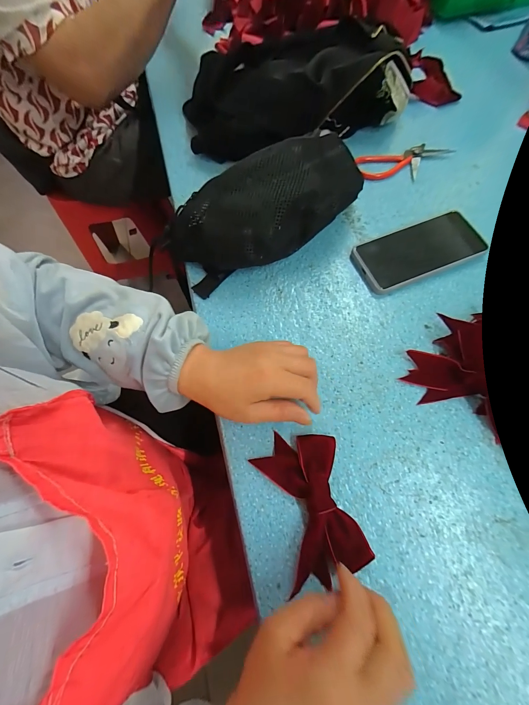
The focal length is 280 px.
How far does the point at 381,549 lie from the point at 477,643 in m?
0.10

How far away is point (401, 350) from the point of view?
332 mm

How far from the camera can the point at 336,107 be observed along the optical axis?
41.6cm

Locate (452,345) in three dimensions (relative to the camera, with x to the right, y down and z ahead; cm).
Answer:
(21.2, -0.7, 32.1)

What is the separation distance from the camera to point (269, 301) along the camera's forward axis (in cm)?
36.2

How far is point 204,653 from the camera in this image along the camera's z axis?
340 millimetres

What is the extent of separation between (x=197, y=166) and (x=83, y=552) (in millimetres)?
503

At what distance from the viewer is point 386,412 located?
1.008 ft

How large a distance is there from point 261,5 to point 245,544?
86.0 cm

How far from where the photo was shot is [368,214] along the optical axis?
1.333ft

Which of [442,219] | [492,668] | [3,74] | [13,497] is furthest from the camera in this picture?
[3,74]

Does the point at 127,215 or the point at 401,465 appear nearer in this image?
the point at 401,465

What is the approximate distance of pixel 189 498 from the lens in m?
0.37

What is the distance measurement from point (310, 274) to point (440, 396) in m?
0.21

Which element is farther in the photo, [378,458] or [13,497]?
[378,458]

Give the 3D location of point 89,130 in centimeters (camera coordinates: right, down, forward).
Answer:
(-37.0, -47.0, 60.1)

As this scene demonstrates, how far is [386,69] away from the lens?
39.7cm

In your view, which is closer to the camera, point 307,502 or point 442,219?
point 307,502

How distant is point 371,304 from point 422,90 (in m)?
0.42

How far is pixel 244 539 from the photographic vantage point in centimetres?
26.9

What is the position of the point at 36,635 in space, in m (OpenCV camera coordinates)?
(-0.120, 0.150, 0.150)

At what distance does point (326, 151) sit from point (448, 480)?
415 mm

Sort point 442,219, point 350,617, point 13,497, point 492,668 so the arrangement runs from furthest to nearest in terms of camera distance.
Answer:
point 442,219
point 492,668
point 350,617
point 13,497
